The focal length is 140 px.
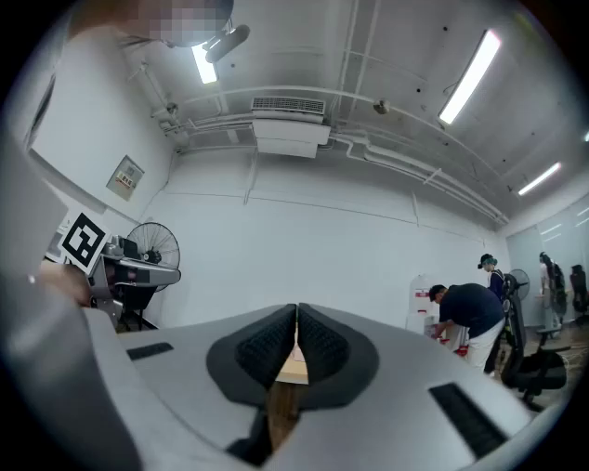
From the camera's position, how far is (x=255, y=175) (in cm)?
204.6

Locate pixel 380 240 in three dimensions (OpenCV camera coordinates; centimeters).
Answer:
(114.4, 6.3, 169.4)

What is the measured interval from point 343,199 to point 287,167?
3.283 feet

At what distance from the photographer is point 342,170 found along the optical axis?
208.7 centimetres

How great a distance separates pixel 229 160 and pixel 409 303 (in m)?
3.47

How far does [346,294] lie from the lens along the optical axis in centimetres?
147.7

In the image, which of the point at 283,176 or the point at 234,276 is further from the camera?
the point at 283,176

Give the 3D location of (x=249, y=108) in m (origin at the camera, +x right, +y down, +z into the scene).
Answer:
(-0.666, -1.862, 1.583)

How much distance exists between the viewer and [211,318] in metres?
1.38

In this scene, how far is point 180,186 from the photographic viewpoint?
1.99 meters

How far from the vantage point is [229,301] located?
1.45 meters

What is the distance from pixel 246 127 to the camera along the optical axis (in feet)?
5.82

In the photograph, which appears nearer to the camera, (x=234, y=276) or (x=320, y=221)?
(x=234, y=276)

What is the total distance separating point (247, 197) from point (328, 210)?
1.13 meters

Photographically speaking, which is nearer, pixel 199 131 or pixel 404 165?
pixel 404 165

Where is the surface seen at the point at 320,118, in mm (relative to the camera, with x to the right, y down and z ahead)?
(306, -1421, 1394)

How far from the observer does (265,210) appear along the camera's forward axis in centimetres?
182.7

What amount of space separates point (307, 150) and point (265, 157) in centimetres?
79.5

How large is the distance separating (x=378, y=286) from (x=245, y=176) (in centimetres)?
239.6

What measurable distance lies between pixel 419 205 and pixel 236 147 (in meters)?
3.31

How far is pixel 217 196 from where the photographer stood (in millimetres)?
1907
